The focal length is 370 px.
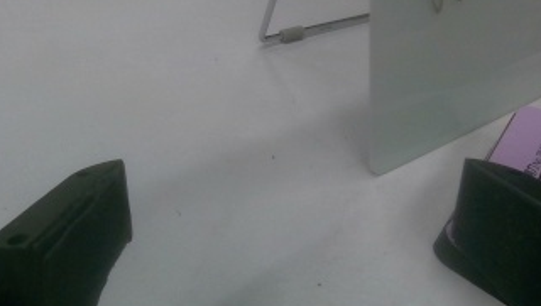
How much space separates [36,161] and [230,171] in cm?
10.2

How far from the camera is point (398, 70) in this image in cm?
17.8

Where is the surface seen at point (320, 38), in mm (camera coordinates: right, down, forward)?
(41, -94, 302)

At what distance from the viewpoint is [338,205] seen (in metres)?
0.183

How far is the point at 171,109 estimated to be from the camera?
0.223 metres

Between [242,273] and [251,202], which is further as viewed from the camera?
[251,202]

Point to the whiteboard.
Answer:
(480, 43)

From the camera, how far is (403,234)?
175 mm

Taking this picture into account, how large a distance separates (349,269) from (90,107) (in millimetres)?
174

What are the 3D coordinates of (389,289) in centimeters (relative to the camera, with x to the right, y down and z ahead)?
(5.0, 5.7, 15.5)

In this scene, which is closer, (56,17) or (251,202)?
(251,202)

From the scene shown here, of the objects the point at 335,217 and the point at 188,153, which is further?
the point at 188,153

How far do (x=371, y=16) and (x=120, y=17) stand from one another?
22.2 cm

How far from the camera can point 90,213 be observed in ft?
0.235

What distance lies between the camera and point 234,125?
21.7 centimetres

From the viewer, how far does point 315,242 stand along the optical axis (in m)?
0.167

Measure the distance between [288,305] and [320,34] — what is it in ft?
0.745

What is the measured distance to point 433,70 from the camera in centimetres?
19.2
